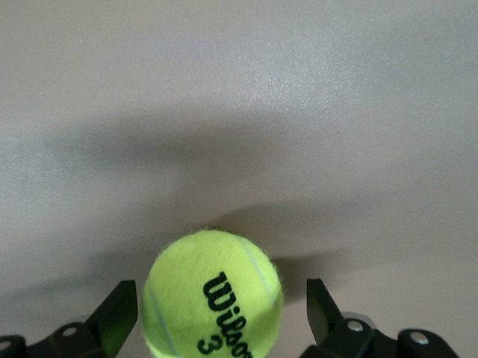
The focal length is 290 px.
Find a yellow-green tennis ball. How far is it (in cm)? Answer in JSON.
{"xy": [211, 302], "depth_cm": 12.2}
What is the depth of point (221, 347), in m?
0.12
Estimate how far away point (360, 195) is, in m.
0.17
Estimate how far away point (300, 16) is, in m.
0.15
